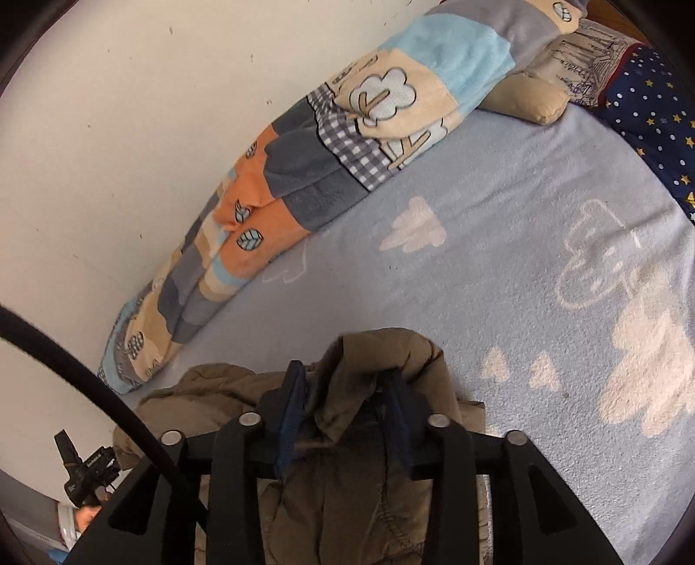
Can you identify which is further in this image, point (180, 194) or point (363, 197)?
point (180, 194)

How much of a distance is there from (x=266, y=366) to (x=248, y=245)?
22.2 centimetres

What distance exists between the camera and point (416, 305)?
267mm

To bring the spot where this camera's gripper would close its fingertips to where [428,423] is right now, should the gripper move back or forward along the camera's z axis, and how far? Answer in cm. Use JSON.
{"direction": "back", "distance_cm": 5.8}

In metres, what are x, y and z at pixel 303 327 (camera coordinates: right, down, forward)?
(-0.053, 0.038, 0.364)

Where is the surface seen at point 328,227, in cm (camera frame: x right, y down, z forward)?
(-2.3, -12.3, 44.9)

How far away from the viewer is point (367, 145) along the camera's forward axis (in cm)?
34.7

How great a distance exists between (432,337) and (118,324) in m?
1.187

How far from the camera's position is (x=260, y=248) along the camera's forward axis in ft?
1.505

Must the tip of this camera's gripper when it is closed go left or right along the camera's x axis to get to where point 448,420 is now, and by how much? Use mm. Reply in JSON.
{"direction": "right", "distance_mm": 31}

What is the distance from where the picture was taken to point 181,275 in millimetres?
544

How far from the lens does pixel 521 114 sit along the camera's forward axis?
265mm

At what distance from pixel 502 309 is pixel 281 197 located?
375mm

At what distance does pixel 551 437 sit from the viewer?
0.127m

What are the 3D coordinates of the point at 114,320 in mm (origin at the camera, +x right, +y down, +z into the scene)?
(-1080, 96, 930)

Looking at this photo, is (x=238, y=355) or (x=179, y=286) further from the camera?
(x=179, y=286)

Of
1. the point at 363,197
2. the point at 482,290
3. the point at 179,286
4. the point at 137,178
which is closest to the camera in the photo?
the point at 482,290

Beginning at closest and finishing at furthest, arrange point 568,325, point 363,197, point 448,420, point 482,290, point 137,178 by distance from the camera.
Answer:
point 448,420 < point 568,325 < point 482,290 < point 363,197 < point 137,178

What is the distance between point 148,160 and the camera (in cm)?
66.1

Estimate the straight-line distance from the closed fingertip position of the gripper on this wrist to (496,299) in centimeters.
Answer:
16.3

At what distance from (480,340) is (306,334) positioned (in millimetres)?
221

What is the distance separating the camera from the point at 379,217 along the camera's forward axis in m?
0.377

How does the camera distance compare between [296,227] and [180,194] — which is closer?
[296,227]

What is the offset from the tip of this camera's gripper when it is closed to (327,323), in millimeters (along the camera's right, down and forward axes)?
(-20, -7, 209)

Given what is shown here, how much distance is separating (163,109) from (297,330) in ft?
2.790

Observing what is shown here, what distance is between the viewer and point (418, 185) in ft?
1.167

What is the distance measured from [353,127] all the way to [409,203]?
0.142 m
